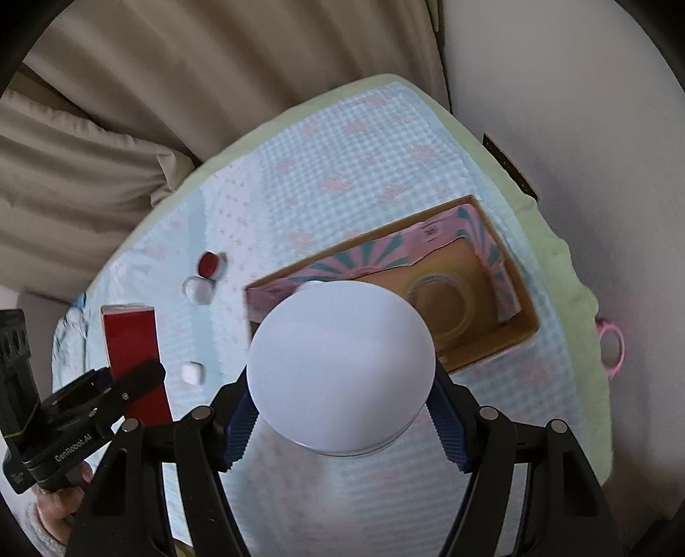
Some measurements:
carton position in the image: x=133, y=343
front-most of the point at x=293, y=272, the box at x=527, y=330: the box at x=527, y=330
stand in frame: 0
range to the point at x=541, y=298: 11.2in
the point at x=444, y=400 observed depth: 3.3in
